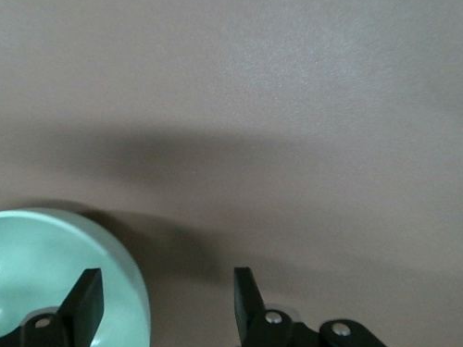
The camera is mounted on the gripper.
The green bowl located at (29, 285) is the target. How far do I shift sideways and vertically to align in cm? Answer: Slide 9.8 cm left and 3.8 cm down.
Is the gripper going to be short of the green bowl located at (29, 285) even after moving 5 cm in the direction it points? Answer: yes
